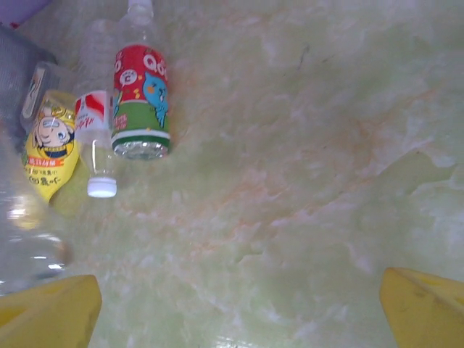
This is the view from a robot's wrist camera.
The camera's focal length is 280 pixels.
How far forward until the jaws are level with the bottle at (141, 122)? 8.6 inches.
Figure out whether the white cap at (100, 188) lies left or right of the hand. Left.
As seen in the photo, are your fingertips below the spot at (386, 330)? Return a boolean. False.
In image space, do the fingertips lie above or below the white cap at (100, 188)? Below.
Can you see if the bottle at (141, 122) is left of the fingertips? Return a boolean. True
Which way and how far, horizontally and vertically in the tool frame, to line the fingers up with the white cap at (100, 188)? Left 6.2 inches; down 3.1 inches.
